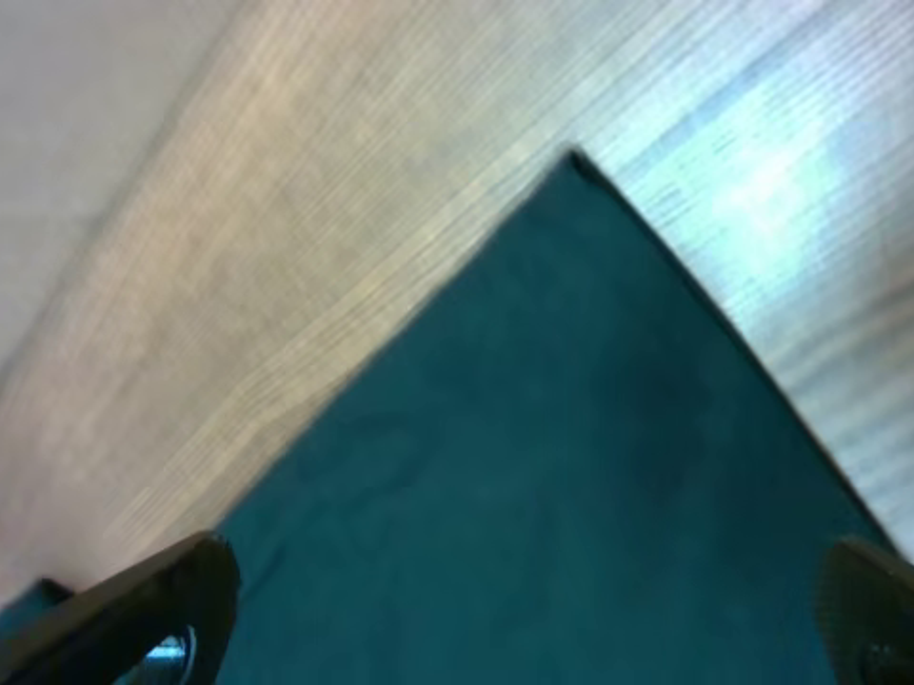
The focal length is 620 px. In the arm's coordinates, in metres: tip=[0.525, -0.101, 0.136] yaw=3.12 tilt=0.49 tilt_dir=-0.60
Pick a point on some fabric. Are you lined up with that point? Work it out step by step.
Fabric: pixel (553, 512)
Going straight down, the gripper lands at: (684, 377)
Gap right in the image ≈ -0.050 m
Gap up in the image ≈ -0.062 m
Image right, in the arm's axes = (cos(yaw), sin(yaw)) = (cos(3.12), sin(3.12)) = (-1.000, 0.022)
Image up, in the arm's axes = (-sin(yaw), cos(yaw)) = (-0.022, -1.000)
Move = gap right × image right + gap up × image up = -0.050 × (-1.000, 0.022) + (-0.062) × (-0.022, -1.000) = (0.051, 0.061) m
Target = tip + move = (0.525, -0.101) + (0.051, 0.061) = (0.576, -0.040) m
Distance to move = √(0.051² + 0.061²) = 0.080 m
Lined up (within 0.02 m)? 0.080 ≥ 0.02, so no
